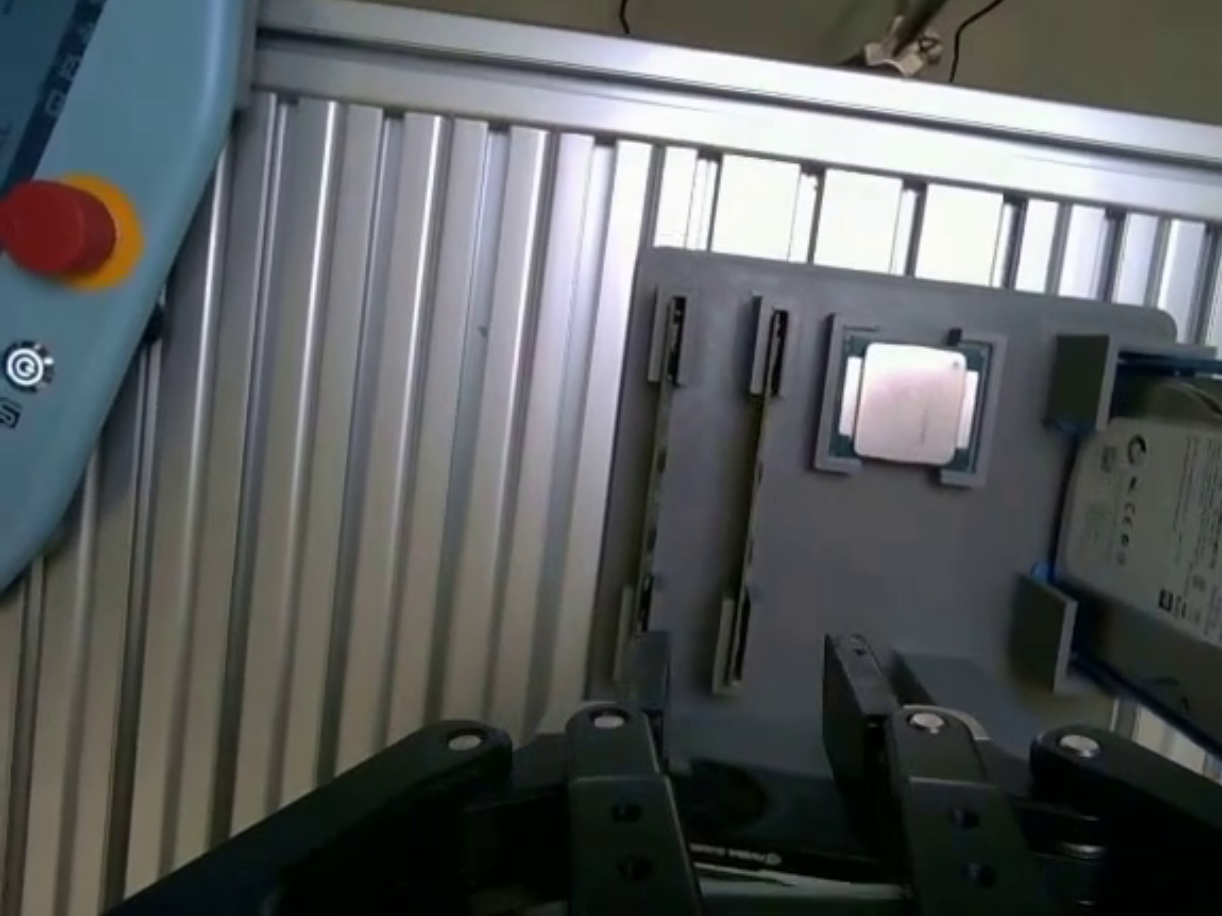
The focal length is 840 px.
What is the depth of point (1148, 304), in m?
0.324
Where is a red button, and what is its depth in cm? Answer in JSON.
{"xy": [58, 230], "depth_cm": 25.2}
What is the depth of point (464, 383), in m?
0.324
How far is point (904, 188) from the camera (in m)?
0.322
